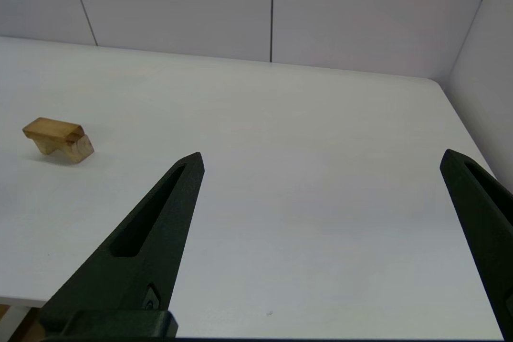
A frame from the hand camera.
Report the point-to-point distance between the rectangular building block located at column 54, row 128 and the arched building block located at column 78, row 147. Answer in cm. 3.6 centimetres
What's the minimum gripper opening that fits around the rectangular building block located at column 54, row 128? Answer in cm. 4.0 centimetres
What's the distance to the arched building block located at column 78, row 147 from the camera position? Answer in cm. 38.2 centimetres
